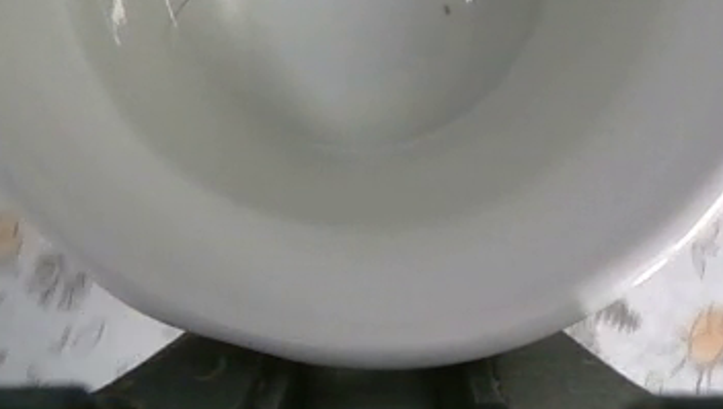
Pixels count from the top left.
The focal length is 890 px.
Where along the depth axis is the point at column 648, row 27, counting from the camera?
about 9.5 cm
I'm wondering how far the point at column 648, row 27 is from the point at column 64, row 181.
about 6.4 cm
Along the viewing direction, how far away is the point at column 459, row 140?
about 11.1 cm
Find out if the point at column 526, row 140 is farther than 5.1 cm from the camera
Write 1 for yes and 0 for no.
1
distance from the point at column 459, row 140 to the point at column 31, row 196?
about 5.1 cm
